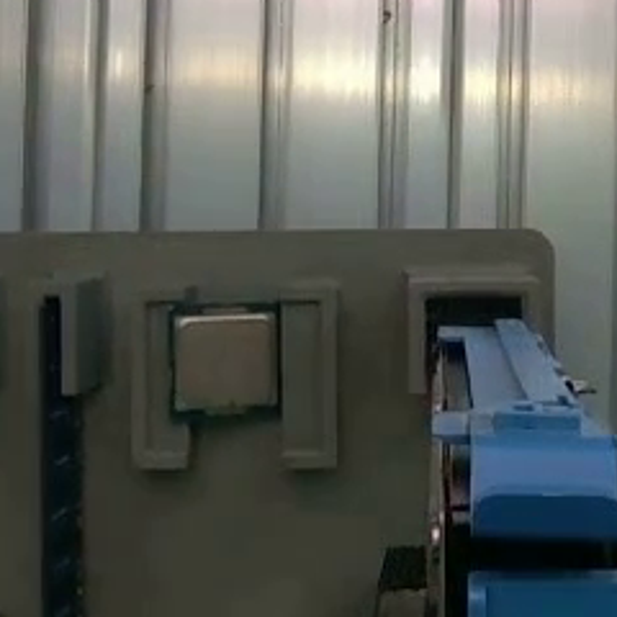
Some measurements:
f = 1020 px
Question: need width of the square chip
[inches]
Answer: 1.3

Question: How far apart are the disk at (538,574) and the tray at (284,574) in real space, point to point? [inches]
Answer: 9.5

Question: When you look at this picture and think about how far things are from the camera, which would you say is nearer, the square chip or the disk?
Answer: disk

